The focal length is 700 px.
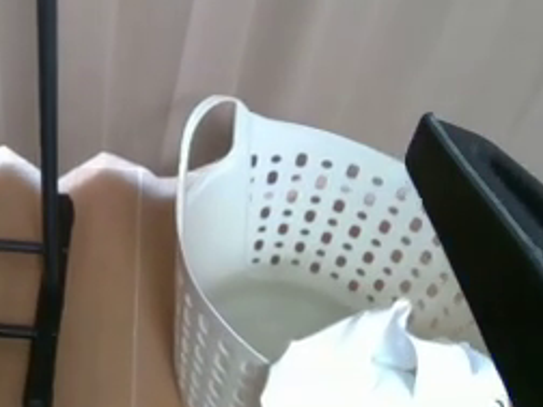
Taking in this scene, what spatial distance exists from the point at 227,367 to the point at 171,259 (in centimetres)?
43.2

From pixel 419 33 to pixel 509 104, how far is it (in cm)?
23.3

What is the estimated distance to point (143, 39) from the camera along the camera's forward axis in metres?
1.095

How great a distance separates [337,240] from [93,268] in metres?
0.398

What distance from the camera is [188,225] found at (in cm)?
92.4

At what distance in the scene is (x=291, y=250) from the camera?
114.1cm

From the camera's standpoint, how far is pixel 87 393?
3.316 ft

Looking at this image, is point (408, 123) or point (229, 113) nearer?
point (229, 113)

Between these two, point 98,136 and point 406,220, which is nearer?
point 406,220

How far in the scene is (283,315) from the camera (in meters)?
1.142

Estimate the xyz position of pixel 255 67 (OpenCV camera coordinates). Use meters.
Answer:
(-0.029, -0.221, 1.163)

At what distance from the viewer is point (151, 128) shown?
1222 millimetres

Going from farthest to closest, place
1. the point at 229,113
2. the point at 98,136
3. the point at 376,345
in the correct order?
the point at 98,136, the point at 229,113, the point at 376,345

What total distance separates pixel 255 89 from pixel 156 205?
0.283 meters

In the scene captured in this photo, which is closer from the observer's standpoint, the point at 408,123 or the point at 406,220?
the point at 406,220

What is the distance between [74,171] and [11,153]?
0.122 meters

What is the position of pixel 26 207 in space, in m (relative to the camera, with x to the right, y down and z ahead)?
(-0.438, 0.010, 1.213)

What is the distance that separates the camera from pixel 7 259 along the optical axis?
1128mm

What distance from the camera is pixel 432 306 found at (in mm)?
1051

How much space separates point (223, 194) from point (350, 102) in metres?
0.342

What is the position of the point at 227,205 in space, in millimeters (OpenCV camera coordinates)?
(-66, 3, 1021)

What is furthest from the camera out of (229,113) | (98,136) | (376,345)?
(98,136)

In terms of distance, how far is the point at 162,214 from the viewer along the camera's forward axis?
4.194 ft
